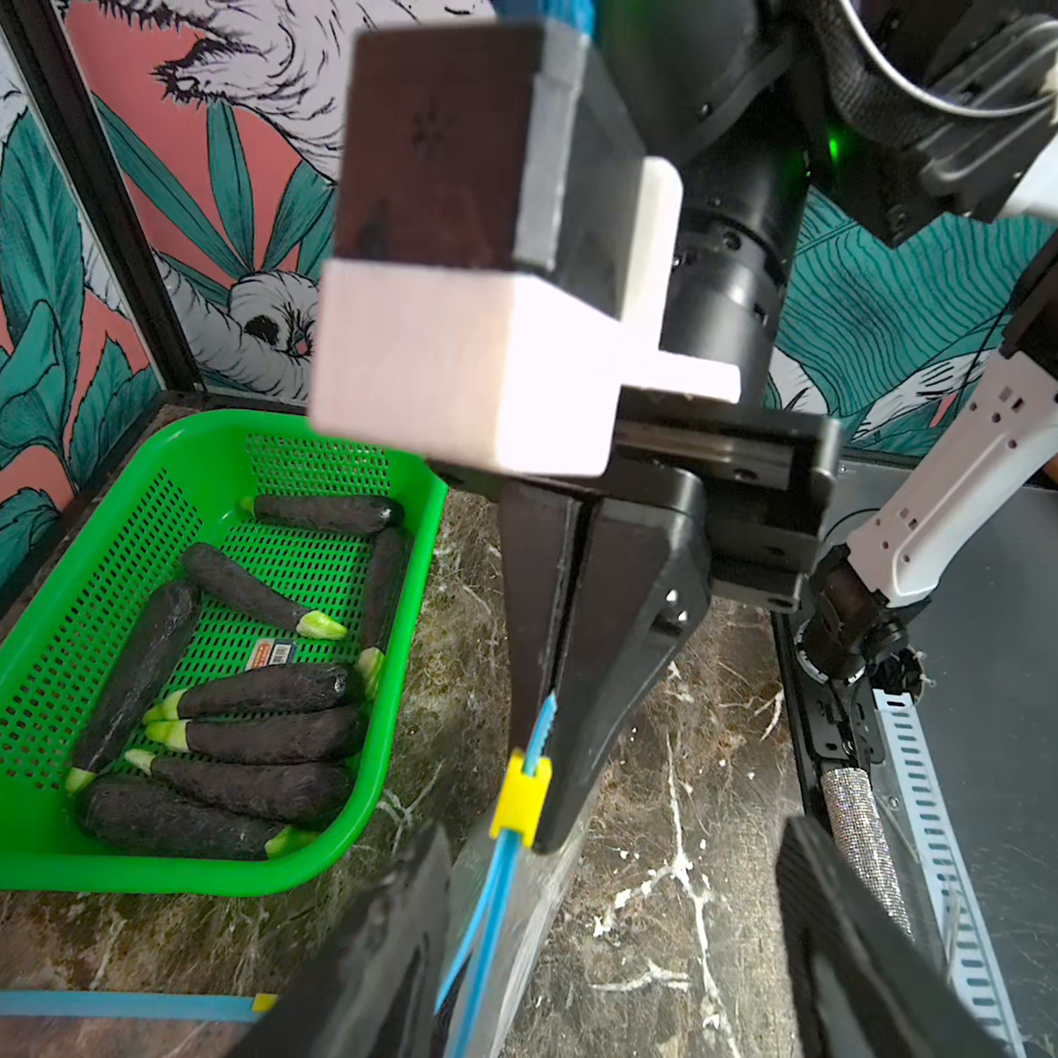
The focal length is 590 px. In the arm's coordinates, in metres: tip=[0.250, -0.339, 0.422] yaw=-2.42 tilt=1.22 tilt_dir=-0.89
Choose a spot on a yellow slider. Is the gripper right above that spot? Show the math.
Yellow slider: at (521, 800)
Spot straight below the gripper: (542, 1039)
Gap right in the image ~ -0.017 m
Gap up in the image ~ 0.015 m
Image right, in the arm's axes = (cos(yaw), sin(yaw)) = (cos(-2.42), sin(-2.42)) = (-0.751, -0.661)
Image up, in the arm's axes = (-sin(yaw), cos(yaw)) = (0.661, -0.751)
Move = gap right * image right + gap up * image up = -0.017 * (-0.751, -0.661) + 0.015 * (0.661, -0.751) = (0.023, 0.000) m
New position = tip + move = (0.250, -0.339) + (0.023, 0.000) = (0.273, -0.339) m
Distance to move = sqrt(0.023**2 + 0.000**2) = 0.023 m
Lined up (within 0.02 m)? 0.023 >= 0.02, so no
